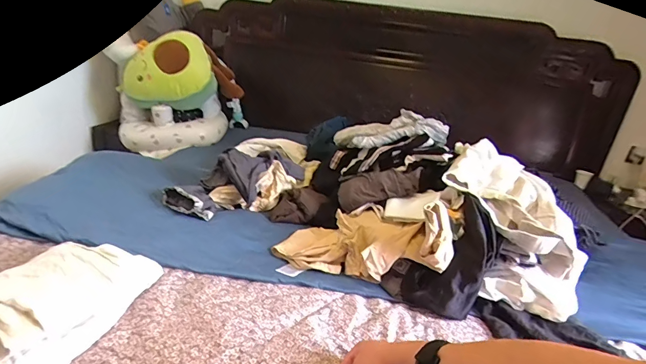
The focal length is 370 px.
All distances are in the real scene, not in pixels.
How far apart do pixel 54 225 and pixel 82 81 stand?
41.51 inches

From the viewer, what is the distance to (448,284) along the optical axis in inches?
27.68

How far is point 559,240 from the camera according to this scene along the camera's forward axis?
2.271ft

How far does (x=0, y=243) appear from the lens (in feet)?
2.452

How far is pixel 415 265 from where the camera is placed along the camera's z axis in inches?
29.53

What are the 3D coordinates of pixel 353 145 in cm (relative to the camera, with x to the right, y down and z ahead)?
(8.3, -9.7, 98.6)

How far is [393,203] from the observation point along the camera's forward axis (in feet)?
2.753

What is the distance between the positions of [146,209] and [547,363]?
839 millimetres

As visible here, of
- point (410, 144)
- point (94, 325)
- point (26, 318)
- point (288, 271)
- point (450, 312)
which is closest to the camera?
point (26, 318)

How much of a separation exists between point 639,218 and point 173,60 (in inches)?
75.11

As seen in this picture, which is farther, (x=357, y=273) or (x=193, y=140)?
(x=193, y=140)

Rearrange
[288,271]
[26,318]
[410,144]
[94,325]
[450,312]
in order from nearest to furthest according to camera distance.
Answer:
[26,318] → [94,325] → [450,312] → [288,271] → [410,144]

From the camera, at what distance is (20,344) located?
0.496m

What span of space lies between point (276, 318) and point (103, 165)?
70.2cm

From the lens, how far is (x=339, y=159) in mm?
1049

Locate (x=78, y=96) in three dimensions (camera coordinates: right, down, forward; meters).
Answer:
(-1.052, -0.368, 1.573)

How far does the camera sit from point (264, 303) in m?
0.690

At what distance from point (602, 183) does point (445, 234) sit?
1.328 m

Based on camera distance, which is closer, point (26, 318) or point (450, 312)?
point (26, 318)

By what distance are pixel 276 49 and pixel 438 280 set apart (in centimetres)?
141.3

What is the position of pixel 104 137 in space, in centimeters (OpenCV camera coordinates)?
(-97.1, -19.7, 162.8)

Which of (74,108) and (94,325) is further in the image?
(74,108)

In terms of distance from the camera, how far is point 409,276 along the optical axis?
749 mm
